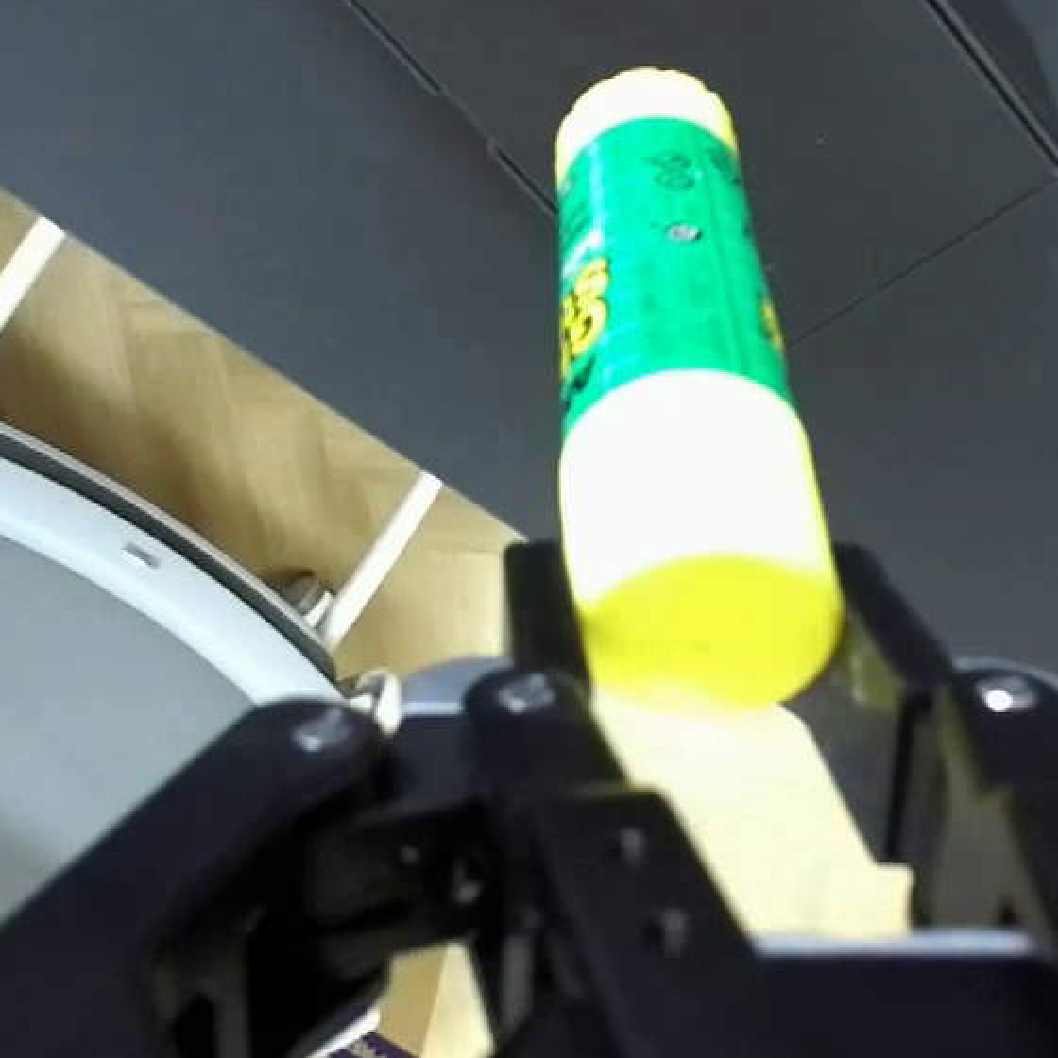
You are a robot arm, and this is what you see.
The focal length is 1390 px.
Checking: how far is the box from my camera right now, in centimetres?
~30.5 cm
Say how far the box at (716, 21) is from the glue at (673, 286). Answer in centimetres.
~14.7 cm
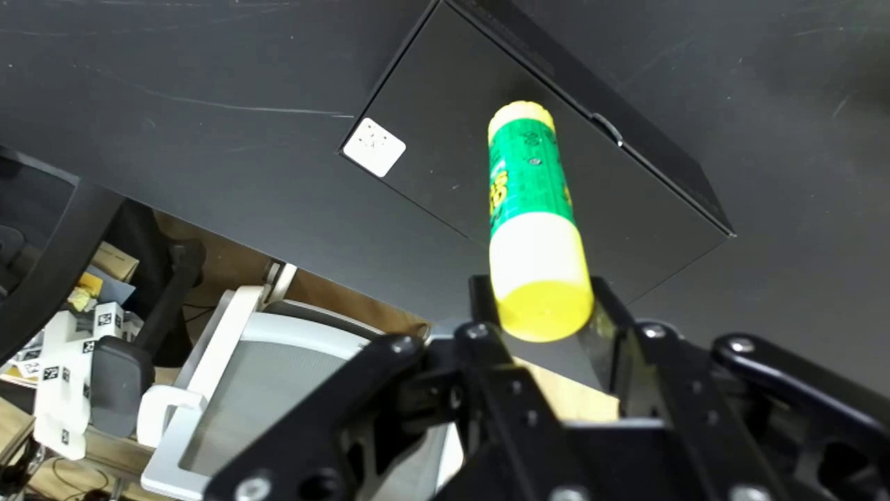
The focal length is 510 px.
Checking: how far is the glue from my camera right now, in centimetres?
~18.6 cm
Say how far the glue at (532, 172) is from the black box at (430, 133). Answer in centimetres.
~8.7 cm
